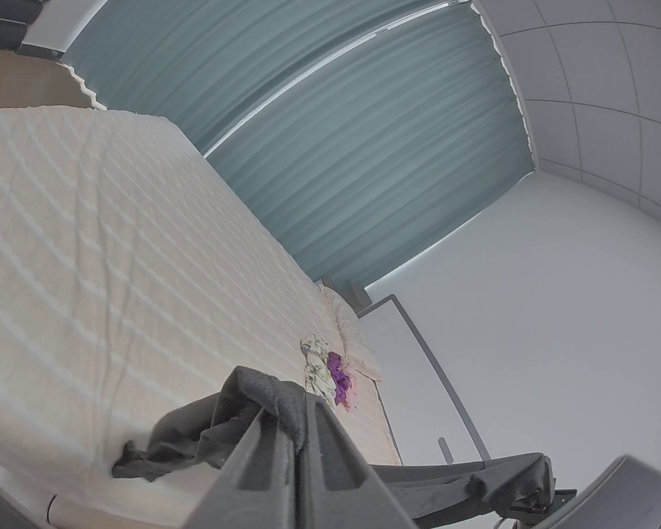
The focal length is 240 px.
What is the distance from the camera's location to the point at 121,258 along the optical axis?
372 mm

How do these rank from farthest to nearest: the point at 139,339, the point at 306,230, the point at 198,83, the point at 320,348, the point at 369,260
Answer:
1. the point at 369,260
2. the point at 306,230
3. the point at 198,83
4. the point at 320,348
5. the point at 139,339

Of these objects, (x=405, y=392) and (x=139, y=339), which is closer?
(x=139, y=339)

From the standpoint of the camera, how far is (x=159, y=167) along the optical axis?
69.5 cm

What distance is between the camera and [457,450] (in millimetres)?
951

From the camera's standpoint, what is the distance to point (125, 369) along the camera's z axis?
268mm

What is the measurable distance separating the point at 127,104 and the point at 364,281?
2512 millimetres

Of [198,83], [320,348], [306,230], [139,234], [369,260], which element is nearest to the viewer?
[139,234]

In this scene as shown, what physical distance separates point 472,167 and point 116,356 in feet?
8.325

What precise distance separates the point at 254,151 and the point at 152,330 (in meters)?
1.521

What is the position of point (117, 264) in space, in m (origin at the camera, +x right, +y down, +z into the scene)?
(-0.419, -0.005, 0.357)

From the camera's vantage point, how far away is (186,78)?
118.5cm

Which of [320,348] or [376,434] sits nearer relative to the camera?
[320,348]

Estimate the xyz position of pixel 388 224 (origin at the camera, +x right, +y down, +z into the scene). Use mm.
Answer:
(506, -344, 2056)

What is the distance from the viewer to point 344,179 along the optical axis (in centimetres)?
178.5

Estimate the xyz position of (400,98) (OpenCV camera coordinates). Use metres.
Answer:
(0.553, -1.234, 1.564)

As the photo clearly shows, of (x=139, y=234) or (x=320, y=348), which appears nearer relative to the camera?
(x=139, y=234)

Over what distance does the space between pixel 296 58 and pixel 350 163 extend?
0.840 metres

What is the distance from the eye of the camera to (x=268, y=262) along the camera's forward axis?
1163 mm

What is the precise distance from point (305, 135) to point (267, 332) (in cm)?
141.2

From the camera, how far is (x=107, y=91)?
3.380ft

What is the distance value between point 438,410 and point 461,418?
0.139 metres

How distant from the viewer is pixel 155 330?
37.0 centimetres
